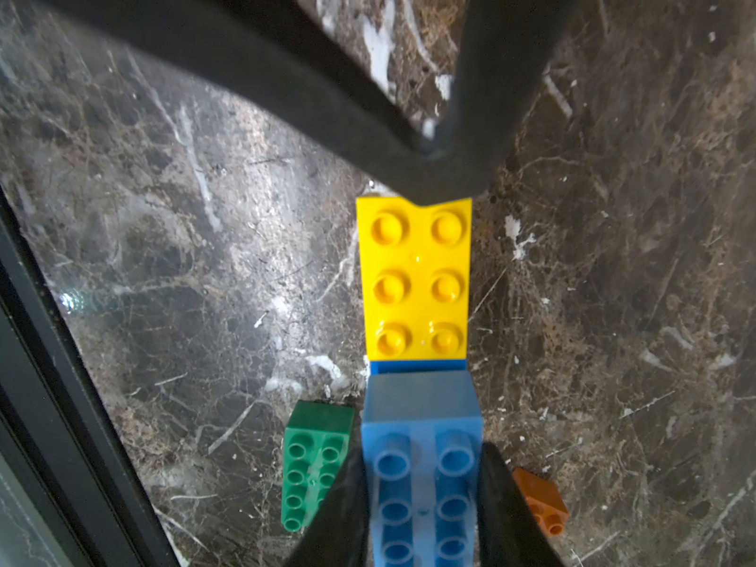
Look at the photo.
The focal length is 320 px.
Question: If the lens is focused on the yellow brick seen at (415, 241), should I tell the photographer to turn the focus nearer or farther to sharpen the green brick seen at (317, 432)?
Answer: farther

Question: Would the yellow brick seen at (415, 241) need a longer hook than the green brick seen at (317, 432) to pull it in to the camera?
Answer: no

